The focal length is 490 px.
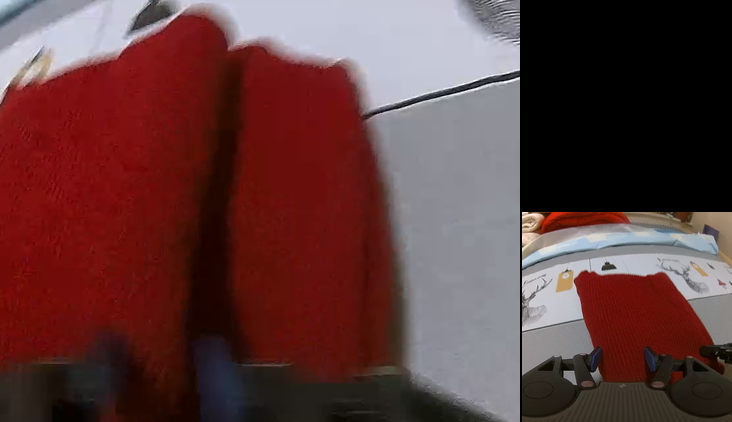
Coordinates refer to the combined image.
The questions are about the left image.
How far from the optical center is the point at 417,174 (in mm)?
282

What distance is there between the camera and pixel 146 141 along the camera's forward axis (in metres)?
0.229

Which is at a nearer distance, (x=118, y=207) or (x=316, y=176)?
(x=118, y=207)

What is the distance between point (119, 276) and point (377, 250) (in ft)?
0.420

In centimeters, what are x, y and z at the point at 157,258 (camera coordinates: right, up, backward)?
(-4.0, -1.9, -19.1)

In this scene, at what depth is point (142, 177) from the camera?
21.6cm

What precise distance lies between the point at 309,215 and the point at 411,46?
18.2 centimetres

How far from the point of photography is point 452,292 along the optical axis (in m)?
0.238

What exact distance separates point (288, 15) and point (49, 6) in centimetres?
43.0

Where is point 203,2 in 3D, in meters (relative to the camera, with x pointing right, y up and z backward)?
(-0.050, 0.215, -0.471)

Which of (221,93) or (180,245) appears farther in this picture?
(221,93)

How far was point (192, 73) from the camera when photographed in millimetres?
262

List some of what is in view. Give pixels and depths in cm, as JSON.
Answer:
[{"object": "garment", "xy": [102, 191], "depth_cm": 21.9}]

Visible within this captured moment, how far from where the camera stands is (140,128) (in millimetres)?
235

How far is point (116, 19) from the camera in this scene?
526 mm

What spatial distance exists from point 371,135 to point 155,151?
148 mm

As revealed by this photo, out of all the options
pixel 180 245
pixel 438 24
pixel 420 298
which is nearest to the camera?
pixel 180 245

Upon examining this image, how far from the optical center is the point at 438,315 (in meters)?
0.235
